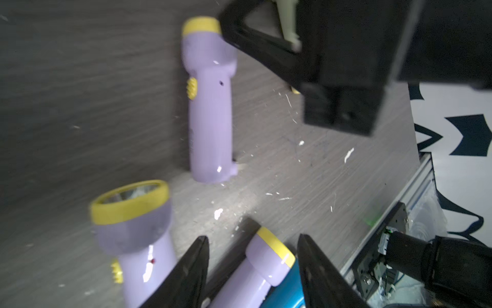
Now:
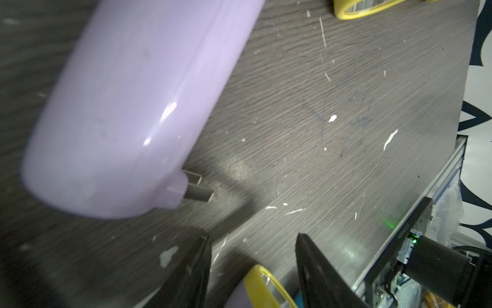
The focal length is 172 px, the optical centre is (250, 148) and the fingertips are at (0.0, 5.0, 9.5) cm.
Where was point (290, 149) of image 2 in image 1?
[277, 160]
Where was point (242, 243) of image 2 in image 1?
[254, 214]
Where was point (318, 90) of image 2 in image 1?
[290, 128]
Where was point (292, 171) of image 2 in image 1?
[280, 173]
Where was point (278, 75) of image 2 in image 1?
[266, 123]
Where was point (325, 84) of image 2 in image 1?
[294, 125]
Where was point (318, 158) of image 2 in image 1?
[296, 166]
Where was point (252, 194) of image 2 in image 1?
[258, 185]
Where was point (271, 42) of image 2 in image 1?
[262, 109]
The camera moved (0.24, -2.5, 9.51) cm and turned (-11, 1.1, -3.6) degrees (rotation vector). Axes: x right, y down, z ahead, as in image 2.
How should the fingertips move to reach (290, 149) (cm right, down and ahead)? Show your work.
Same point in image 1: (277, 160)
Lens distortion: small
With the camera's turn undone = (277, 160) rotated by (11, -1.1, 3.6) degrees = (274, 128)
Shift in y = 128 - 149 = -21 px
Pixels from centre = 128 - 148 = -20 px
Depth = (focal length × move down - pixels from centre × move ahead) / shift = (172 × (-2.5) - (-20) × 9.51) / (-21) = (-430 - (-190.2)) / (-21) = -239.8 / (-21) = 11.4 cm
Right of the camera = (x - centre x) × depth / focal length = (290 - 250) × 11.4 / 172 = 2.7 cm
Down from the camera = (y - centre y) × depth / focal length = (149 - 148) × 11.4 / 172 = 0.1 cm
Offset = (right, down, depth) - fingertips = (2.7, 0.1, 11.4) - (0.0, 5.0, 9.5) = (2.7, -4.9, 1.9) cm
Between the fingers? no
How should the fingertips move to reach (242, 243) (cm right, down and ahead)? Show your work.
Same point in image 1: (254, 214)
Lens distortion: small
With the camera's turn undone = (254, 214) rotated by (11, -1.1, 3.6) degrees = (248, 178)
Shift in y = 178 - 243 = -65 px
Pixels from centre = 178 - 148 = 30 px
Depth = (focal length × move down - pixels from centre × move ahead) / shift = (172 × (-2.5) - 30 × 9.51) / (-65) = (-430 - 285.3) / (-65) = -715.3 / (-65) = 11.0 cm
Right of the camera ≈ -0.5 cm
Down from the camera ≈ 5.7 cm
Offset = (right, down, depth) - fingertips = (-0.5, 5.7, 11.0) - (0.0, 5.0, 9.5) = (-0.5, 0.7, 1.5) cm
Between the fingers? maybe
